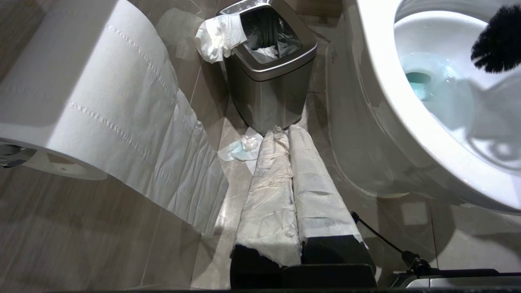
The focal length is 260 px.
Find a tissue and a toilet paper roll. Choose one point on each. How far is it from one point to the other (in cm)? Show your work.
Tissue: pixel (220, 36), depth ≈ 57.3 cm
Toilet paper roll: pixel (95, 107), depth ≈ 14.5 cm
Offset across the image ≈ 23.2 cm
Depth offset = 57.3 - 14.5 = 42.8 cm
Distance = √(offset across the image² + depth offset²) = √(23.2² + 42.8²) = 48.7 cm
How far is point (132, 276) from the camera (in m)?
0.38
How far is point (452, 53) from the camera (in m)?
0.55
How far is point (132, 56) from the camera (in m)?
0.17
